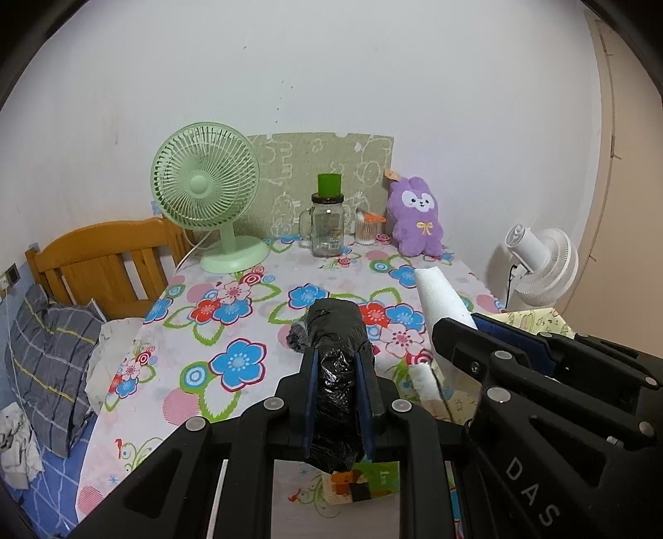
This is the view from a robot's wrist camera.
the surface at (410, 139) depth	0.578 metres
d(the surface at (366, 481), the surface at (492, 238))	0.881 metres
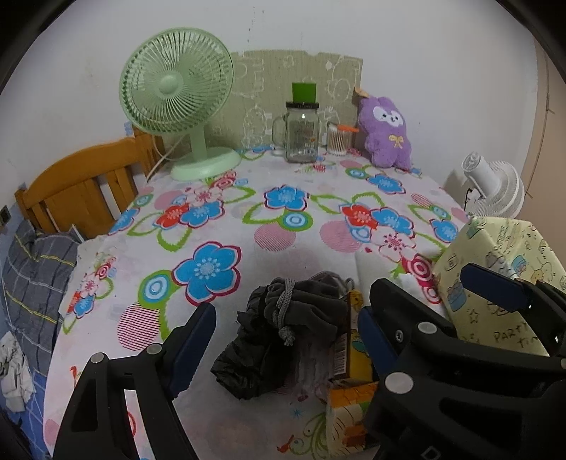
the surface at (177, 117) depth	0.296 metres
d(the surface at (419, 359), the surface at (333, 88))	0.620 metres
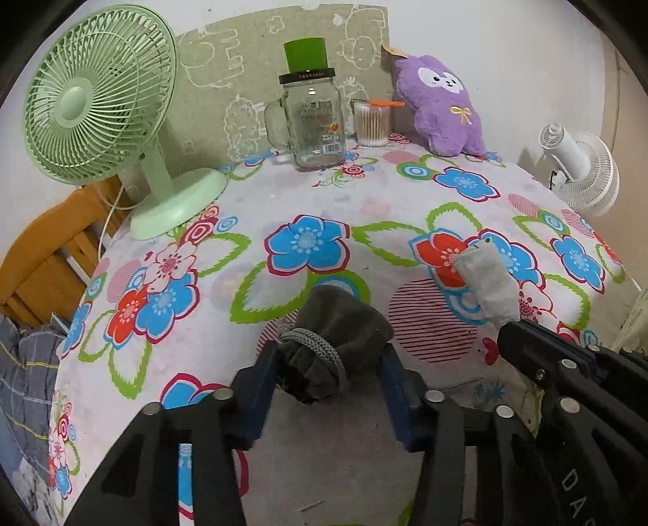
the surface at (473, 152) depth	0.320 metres
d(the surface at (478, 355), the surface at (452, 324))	0.027 metres
